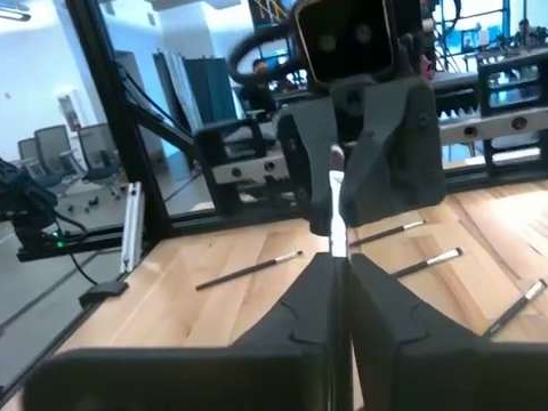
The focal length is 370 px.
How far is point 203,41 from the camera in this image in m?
4.84

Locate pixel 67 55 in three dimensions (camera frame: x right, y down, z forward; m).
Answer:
(-2.230, -1.636, 4.213)

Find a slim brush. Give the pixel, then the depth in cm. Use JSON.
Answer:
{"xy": [335, 195], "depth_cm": 13.1}

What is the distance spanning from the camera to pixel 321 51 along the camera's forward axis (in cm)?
19.8

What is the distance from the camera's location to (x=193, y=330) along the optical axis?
384 mm

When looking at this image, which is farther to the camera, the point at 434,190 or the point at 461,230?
the point at 461,230

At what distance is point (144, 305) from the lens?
0.46 meters

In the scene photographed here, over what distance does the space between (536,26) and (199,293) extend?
480.5 centimetres

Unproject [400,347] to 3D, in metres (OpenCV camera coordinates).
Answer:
(0.022, 0.025, 0.062)

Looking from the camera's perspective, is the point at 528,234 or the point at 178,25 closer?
the point at 528,234

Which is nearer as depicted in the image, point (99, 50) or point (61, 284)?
point (99, 50)

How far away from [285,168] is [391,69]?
79 millimetres

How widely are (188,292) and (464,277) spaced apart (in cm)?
31.2

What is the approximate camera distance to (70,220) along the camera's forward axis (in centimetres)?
73.7

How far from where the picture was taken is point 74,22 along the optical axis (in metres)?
0.55

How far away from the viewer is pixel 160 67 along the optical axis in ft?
15.55

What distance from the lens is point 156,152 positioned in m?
0.62

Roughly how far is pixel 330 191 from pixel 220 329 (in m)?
0.28
